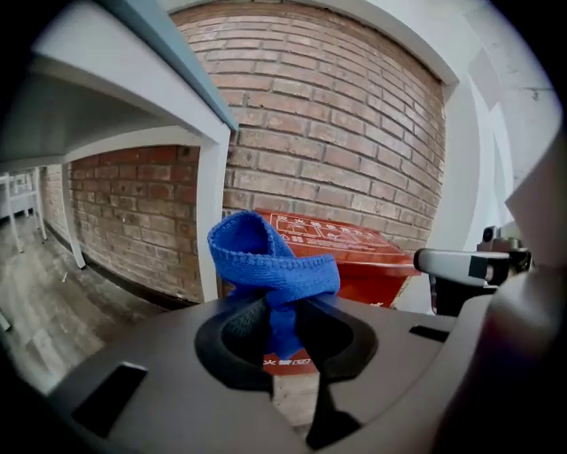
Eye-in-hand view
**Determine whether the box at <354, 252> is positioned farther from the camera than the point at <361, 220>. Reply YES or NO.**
NO

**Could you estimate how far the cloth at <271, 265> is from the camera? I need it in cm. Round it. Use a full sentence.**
From the lens, the cloth at <271, 265> is about 7 cm away.

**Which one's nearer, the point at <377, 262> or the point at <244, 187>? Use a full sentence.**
When the point at <377, 262> and the point at <244, 187> are compared by distance to the camera, the closer is the point at <377, 262>.

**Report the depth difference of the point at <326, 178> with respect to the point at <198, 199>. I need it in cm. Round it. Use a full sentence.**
The depth of the point at <326, 178> exceeds that of the point at <198, 199> by 8 cm.

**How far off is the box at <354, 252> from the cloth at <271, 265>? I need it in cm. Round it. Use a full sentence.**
The cloth at <271, 265> and the box at <354, 252> are 18 cm apart.

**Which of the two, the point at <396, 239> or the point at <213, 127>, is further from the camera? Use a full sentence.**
Checking the point at <396, 239> against the point at <213, 127>, the farther from the camera turns out to be the point at <396, 239>.

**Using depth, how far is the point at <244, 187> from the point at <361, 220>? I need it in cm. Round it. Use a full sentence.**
The vector from the point at <244, 187> to the point at <361, 220> has a length of 39 cm.

